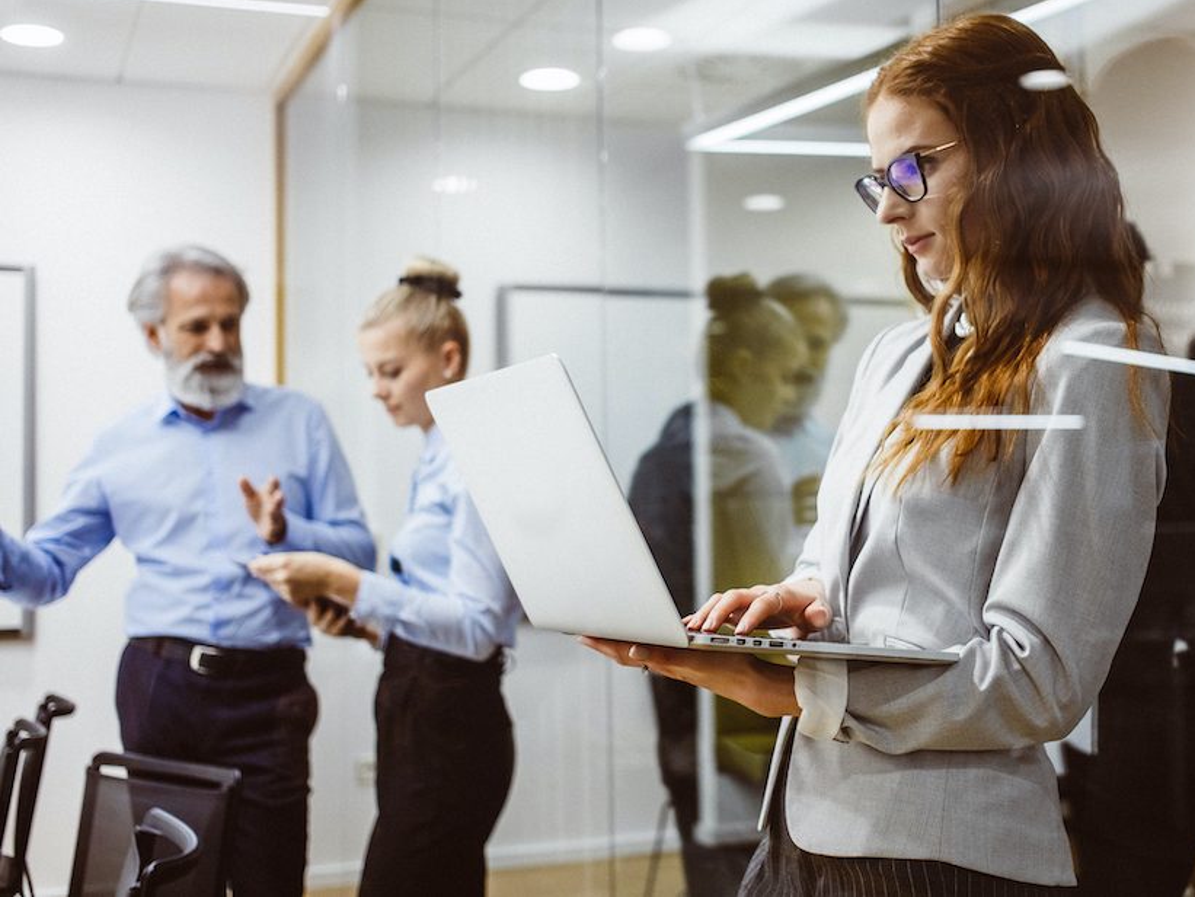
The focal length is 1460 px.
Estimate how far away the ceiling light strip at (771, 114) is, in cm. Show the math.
Endpoints: (691, 150), (872, 81)
Physical size ≈ 29.9 cm
Apparent size = √((872 - 691)² + (150 - 81)²) = 194 px
Depth = focal length · physical size / apparent size = 1460 · 29.9 / 194 = 225.0 cm
